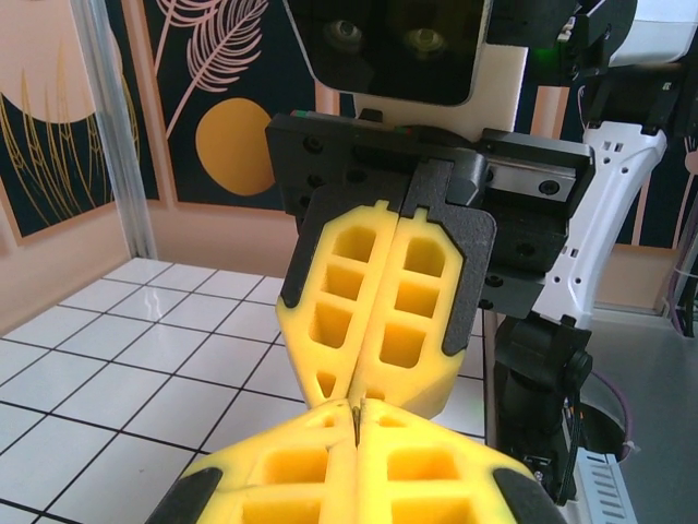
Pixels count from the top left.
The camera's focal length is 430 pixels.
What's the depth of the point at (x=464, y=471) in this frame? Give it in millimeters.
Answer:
It's roughly 64 mm from the lens.
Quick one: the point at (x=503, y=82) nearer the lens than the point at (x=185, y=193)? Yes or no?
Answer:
yes
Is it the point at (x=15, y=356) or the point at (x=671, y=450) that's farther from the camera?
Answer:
The point at (x=15, y=356) is further.
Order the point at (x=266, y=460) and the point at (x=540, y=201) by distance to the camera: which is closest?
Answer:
The point at (x=266, y=460) is the nearer one.
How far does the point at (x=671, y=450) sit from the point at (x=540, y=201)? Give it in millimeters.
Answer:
roughly 486 mm
